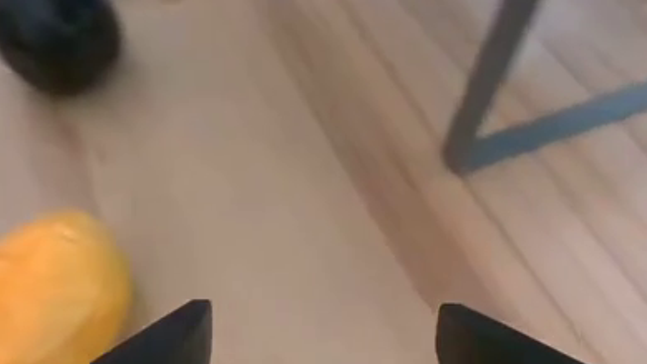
The side of the gripper that the dark ball is on is the left.
The side of the gripper that the yellow oblong fruit is on is the left.
Along the tool axis, the yellow oblong fruit sits beyond the tool tip by 0.044 m.
The fingertips would draw level with the dark ball after a forward move of 0.151 m.
From the hand camera's perspective, the dark ball is offset from the gripper centerline by 0.057 m up.
